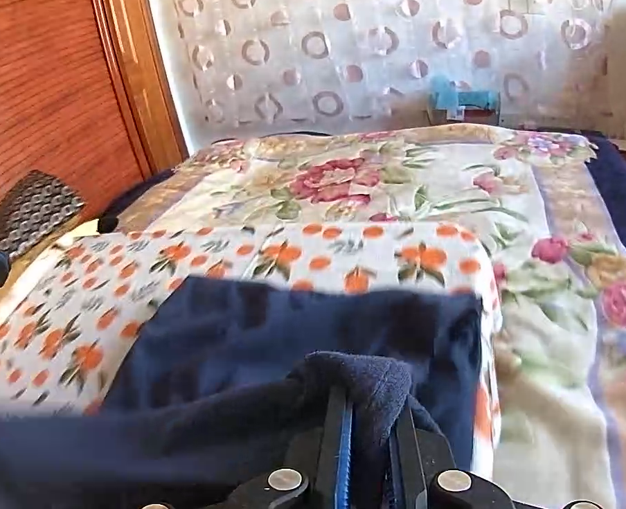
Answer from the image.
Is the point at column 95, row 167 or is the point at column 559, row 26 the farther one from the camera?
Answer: the point at column 559, row 26
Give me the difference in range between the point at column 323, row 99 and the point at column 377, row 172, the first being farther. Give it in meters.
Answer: 0.99 metres
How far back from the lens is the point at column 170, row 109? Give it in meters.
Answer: 2.26 metres
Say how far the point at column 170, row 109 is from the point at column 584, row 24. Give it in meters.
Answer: 2.15 metres
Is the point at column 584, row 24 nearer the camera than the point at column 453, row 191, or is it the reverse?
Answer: the point at column 453, row 191
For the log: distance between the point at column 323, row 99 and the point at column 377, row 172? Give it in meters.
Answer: 1.14 metres
